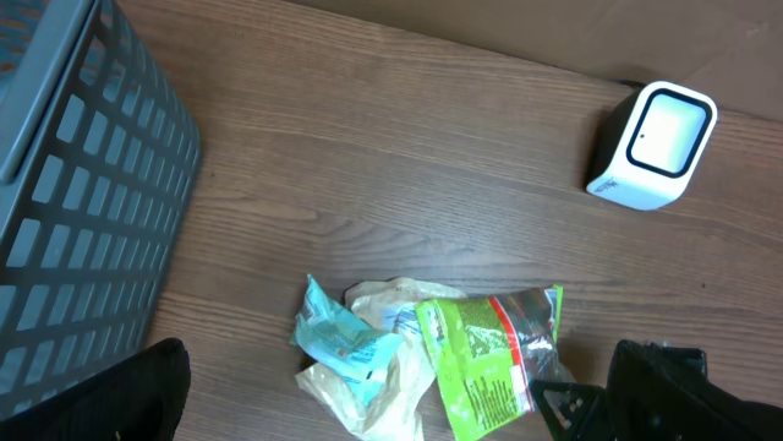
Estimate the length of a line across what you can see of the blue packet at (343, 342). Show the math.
True size: about 10.2 cm
Endpoints: (299, 313), (386, 372)
Apparent size = sqrt((386 - 299)^2 + (372 - 313)^2) = 105 px
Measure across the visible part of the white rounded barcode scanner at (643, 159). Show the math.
True size: about 13.9 cm
Endpoints: (624, 205), (676, 84)
Apparent size = sqrt((676 - 624)^2 + (205 - 84)^2) = 132 px
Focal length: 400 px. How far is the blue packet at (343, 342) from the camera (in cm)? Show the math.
Depth = focal length * true size / apparent size = 400 * 10.2 / 105 = 38.9 cm
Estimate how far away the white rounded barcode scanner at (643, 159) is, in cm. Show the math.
Depth = focal length * true size / apparent size = 400 * 13.9 / 132 = 42.1 cm
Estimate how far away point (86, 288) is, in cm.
28.3
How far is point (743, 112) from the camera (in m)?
0.52
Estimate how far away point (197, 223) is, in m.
0.45
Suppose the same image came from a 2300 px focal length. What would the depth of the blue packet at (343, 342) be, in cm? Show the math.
Depth = focal length * true size / apparent size = 2300 * 10.2 / 105 = 223.4 cm
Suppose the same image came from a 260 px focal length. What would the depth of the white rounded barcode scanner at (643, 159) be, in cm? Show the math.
Depth = focal length * true size / apparent size = 260 * 13.9 / 132 = 27.4 cm
